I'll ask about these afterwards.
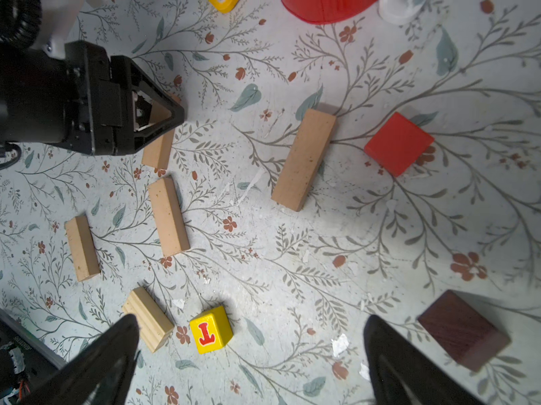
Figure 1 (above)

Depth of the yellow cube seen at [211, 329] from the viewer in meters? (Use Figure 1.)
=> I'd say 0.202 m.
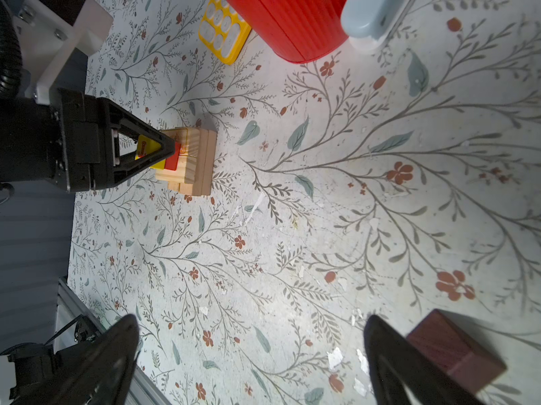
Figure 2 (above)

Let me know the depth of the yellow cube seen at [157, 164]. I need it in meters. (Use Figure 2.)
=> Roughly 0.234 m.
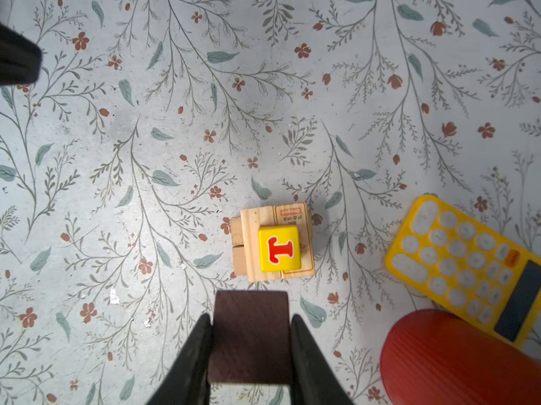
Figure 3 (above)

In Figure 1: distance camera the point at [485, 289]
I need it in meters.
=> The depth is 0.160 m.
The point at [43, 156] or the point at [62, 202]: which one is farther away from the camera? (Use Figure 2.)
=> Looks like the point at [62, 202].
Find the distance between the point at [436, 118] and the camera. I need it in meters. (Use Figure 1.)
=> Looks like 0.169 m.
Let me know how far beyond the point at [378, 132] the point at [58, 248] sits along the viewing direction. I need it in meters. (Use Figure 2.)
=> by 0.408 m
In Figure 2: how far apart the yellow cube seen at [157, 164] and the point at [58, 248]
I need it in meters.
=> Somewhere around 0.613 m.
